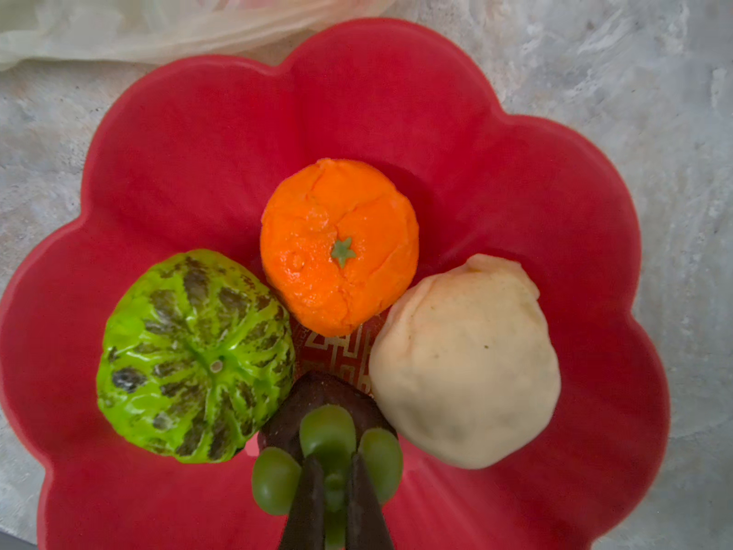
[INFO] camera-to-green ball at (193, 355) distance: 9.5 cm
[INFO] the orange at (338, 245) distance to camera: 11.2 cm
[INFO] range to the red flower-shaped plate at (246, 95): 11.8 cm
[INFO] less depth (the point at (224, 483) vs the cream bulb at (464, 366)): the cream bulb at (464, 366)
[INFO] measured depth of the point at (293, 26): 16.8 cm
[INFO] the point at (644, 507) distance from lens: 18.7 cm
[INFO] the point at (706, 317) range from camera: 19.5 cm
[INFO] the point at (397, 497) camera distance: 16.2 cm
